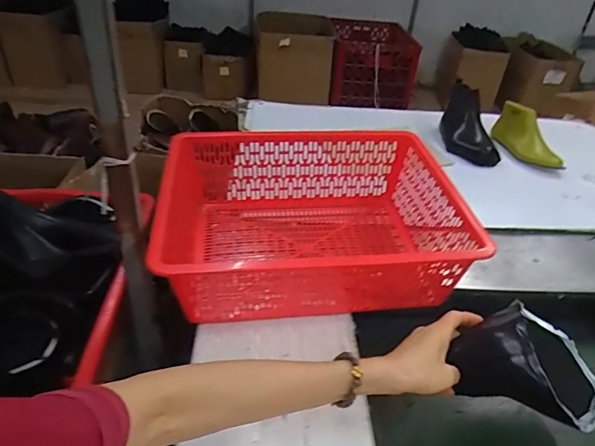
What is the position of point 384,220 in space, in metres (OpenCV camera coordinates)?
(0.175, -0.006, 0.880)

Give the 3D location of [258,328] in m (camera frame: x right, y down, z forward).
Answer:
(-0.059, 0.159, 0.668)

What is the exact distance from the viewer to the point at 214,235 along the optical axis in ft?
2.720

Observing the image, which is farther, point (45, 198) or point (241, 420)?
point (45, 198)

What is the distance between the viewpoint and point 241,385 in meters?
0.410

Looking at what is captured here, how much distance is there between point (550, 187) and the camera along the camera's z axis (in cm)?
106.9

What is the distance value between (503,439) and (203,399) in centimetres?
43.6

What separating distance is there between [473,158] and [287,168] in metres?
0.538

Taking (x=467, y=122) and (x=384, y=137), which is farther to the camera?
(x=467, y=122)

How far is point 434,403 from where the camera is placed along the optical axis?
0.622 m

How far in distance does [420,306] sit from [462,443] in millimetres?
197

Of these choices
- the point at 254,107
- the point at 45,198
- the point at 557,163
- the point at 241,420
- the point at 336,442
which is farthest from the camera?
the point at 254,107

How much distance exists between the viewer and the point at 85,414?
302 millimetres

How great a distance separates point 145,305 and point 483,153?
2.910ft

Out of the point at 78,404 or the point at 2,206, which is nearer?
the point at 78,404

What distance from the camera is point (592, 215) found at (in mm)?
983

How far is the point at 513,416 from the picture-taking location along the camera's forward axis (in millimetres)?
616

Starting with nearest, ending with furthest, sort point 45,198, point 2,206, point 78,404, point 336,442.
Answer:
1. point 78,404
2. point 336,442
3. point 2,206
4. point 45,198

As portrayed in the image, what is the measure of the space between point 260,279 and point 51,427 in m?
0.323

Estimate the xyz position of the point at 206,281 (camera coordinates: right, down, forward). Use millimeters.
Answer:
(-117, 76, 572)

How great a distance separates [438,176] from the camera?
0.770 m

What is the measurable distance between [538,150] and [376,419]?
0.856 metres

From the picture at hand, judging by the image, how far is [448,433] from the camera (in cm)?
59.5
